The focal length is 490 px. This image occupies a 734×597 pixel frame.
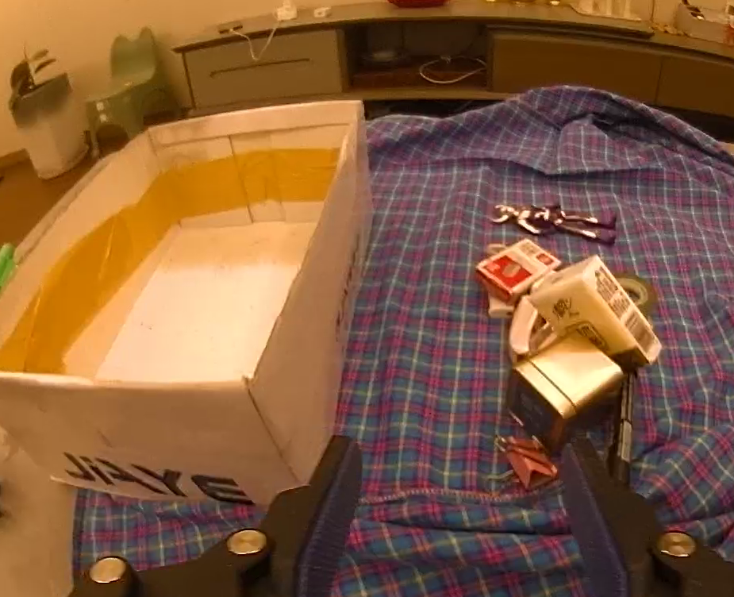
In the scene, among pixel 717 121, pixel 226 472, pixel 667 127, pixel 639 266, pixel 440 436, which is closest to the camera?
pixel 226 472

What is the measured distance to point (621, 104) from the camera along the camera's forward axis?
0.54 meters

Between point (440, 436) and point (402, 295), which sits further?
point (402, 295)

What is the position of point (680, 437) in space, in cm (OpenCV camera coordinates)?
(19.6, 8.9, 25.5)

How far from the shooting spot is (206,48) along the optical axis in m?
1.50

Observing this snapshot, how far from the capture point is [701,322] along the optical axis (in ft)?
1.07

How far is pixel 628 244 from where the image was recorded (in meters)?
0.41

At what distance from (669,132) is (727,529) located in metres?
0.52

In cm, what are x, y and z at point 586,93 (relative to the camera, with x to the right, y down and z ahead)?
(27.9, -27.8, 56.3)

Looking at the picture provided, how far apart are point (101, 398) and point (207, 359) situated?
0.550 ft

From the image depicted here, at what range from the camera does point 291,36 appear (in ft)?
4.78

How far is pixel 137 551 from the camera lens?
0.26 metres

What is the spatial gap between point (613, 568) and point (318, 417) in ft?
0.70

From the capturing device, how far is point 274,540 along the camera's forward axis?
0.08m

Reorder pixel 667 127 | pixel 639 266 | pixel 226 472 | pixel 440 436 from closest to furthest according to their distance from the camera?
pixel 226 472, pixel 440 436, pixel 639 266, pixel 667 127

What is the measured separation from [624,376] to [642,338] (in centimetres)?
2.9

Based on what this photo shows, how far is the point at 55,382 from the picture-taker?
0.679 feet

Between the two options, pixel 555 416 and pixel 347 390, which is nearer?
pixel 555 416

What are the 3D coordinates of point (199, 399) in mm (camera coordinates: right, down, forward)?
(-71, 41, 195)

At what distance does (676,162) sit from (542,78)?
1.11 m

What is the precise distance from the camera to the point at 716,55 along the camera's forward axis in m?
1.24

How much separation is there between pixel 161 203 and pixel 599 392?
1.463 ft

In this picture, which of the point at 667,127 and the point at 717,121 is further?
the point at 717,121
